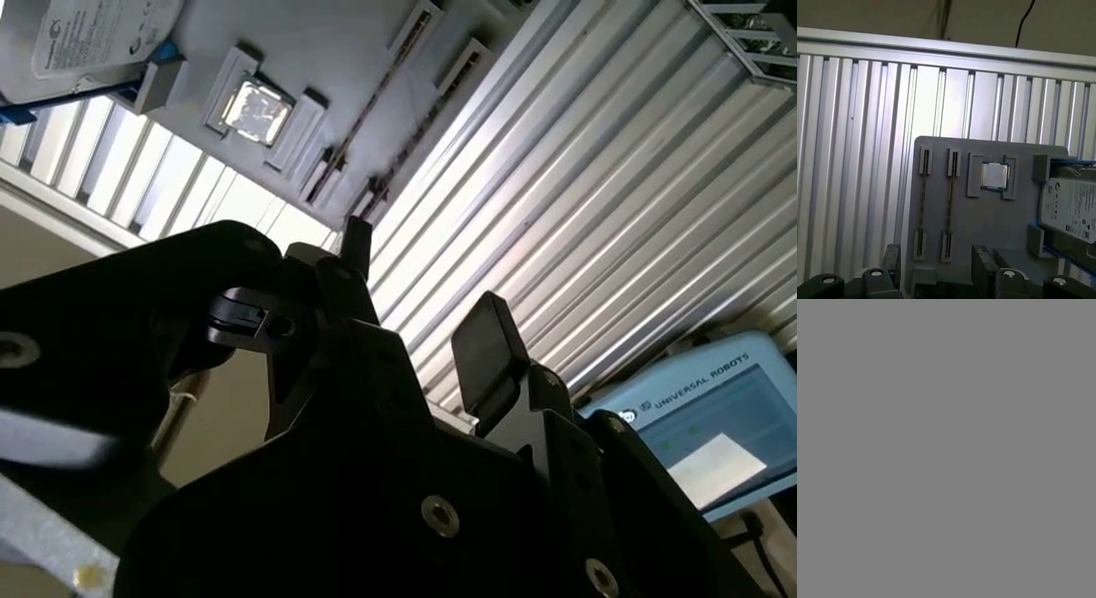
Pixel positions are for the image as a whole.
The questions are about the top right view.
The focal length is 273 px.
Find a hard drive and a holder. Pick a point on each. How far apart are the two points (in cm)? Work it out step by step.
Hard drive: pixel (1082, 206), depth: about 27.1 cm
Holder: pixel (998, 219), depth: about 36.2 cm
Difference in the image plane: about 6.5 cm
Depth difference = 36.2 - 27.1 = 9.1 cm
Distance = sqrt(difference in the image plane^2 + depth difference^2) = sqrt(6.5^2 + 9.1^2) = 11.2 cm
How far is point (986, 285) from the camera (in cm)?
11.3
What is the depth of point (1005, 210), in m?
0.36
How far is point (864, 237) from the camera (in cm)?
36.8
